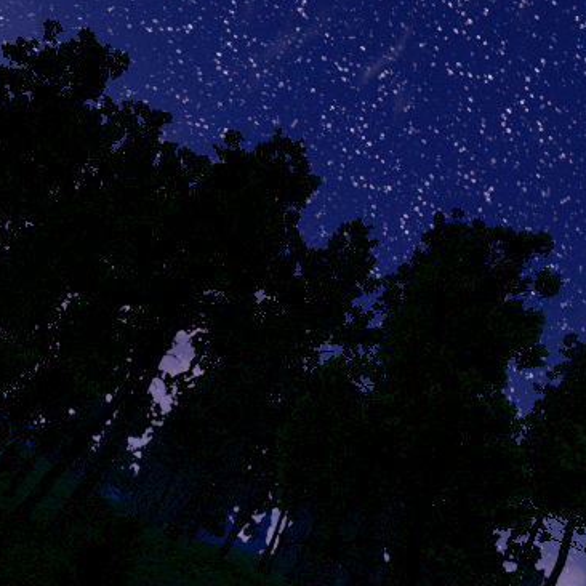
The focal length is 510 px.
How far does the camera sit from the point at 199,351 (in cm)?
4018

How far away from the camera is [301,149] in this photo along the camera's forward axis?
44.5 m

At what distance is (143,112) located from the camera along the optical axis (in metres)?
49.9

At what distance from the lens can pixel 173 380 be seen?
2196 cm

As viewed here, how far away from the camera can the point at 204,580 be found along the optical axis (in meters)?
28.2

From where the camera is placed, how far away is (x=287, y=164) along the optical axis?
4508 cm

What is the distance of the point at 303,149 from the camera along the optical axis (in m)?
44.8

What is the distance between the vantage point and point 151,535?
34317mm
